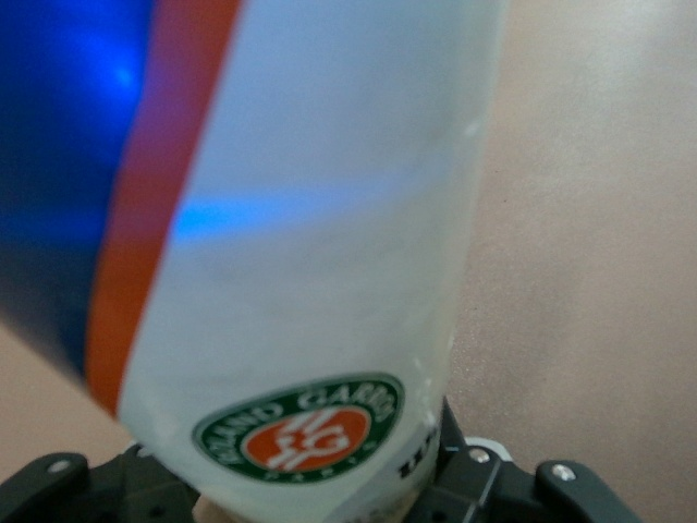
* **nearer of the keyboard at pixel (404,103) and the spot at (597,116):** not found
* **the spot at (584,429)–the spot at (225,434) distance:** 16.0 cm
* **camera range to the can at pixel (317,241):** 5.3 cm
